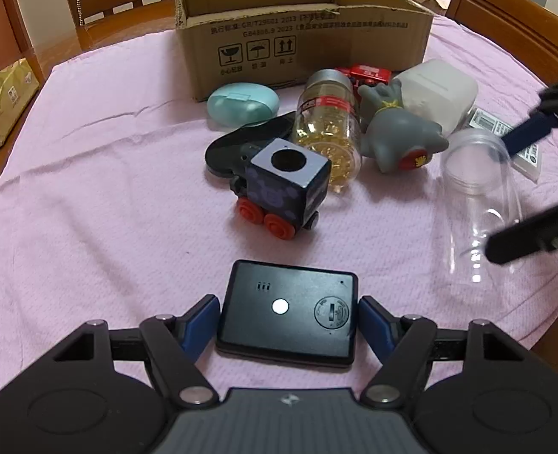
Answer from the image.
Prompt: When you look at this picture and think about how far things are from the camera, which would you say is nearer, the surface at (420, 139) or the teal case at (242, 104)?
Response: surface at (420, 139)

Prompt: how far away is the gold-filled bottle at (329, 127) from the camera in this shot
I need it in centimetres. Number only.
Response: 18

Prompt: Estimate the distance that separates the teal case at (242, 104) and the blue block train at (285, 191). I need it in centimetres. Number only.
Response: 12

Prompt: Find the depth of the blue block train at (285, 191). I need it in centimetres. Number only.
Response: 15

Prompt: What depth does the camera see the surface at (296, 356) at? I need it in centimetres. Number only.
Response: 14

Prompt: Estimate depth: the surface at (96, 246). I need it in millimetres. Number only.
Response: 181

